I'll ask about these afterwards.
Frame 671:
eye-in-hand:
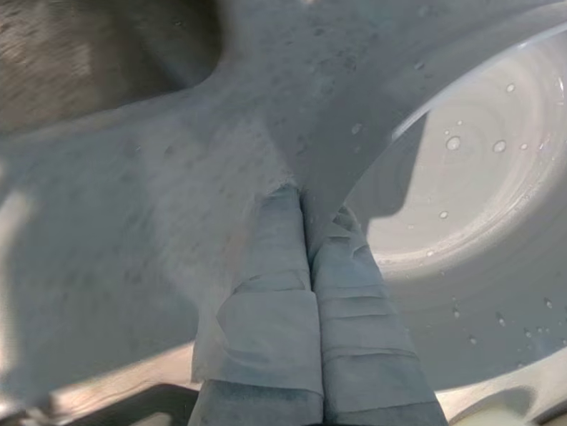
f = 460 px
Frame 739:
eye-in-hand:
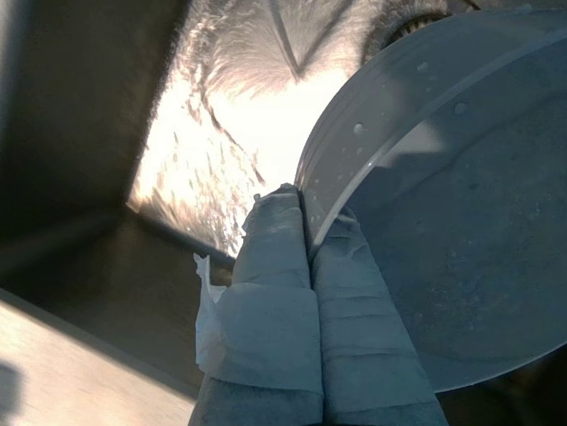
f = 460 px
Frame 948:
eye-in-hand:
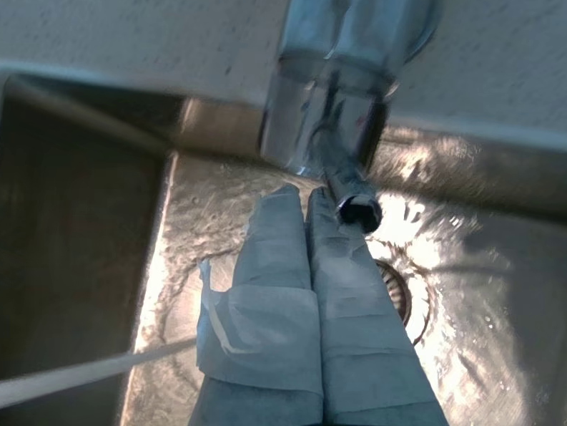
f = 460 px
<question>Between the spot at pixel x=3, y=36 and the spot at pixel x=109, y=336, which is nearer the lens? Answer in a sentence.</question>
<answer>The spot at pixel x=3, y=36 is closer to the camera.</answer>
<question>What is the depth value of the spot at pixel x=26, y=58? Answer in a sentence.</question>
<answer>Its depth is about 30.4 cm.</answer>
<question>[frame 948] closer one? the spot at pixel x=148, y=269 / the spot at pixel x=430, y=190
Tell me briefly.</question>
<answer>Looks like the spot at pixel x=430, y=190.</answer>
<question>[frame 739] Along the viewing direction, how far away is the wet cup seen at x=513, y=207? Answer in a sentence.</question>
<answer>I'd estimate 19.2 cm.</answer>
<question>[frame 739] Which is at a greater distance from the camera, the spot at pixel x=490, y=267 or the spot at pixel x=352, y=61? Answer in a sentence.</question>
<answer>The farther one is the spot at pixel x=352, y=61.</answer>
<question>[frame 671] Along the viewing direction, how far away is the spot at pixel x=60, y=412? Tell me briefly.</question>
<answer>Maybe 18.4 cm.</answer>
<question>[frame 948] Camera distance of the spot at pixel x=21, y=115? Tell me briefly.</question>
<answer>Approximately 32.4 cm.</answer>
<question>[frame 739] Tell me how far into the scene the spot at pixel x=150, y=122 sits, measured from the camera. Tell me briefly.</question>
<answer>Maybe 48.3 cm.</answer>
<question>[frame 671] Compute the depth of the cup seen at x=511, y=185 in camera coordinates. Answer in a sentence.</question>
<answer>Its depth is about 18.7 cm.</answer>
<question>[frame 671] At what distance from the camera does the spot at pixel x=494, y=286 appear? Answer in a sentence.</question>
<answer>It's about 19.2 cm away.</answer>
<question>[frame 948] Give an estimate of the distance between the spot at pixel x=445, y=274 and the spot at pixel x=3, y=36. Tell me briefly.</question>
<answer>Around 39.7 cm.</answer>
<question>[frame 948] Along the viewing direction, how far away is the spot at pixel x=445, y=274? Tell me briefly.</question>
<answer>42.1 cm or so.</answer>
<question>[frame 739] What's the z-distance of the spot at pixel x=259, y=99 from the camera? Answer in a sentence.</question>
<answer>It's 47.8 cm away.</answer>
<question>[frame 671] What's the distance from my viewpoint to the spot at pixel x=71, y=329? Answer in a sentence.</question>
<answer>The camera is 16.9 cm from the spot at pixel x=71, y=329.</answer>
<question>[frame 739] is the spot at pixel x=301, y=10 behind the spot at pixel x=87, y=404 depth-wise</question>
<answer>Yes</answer>
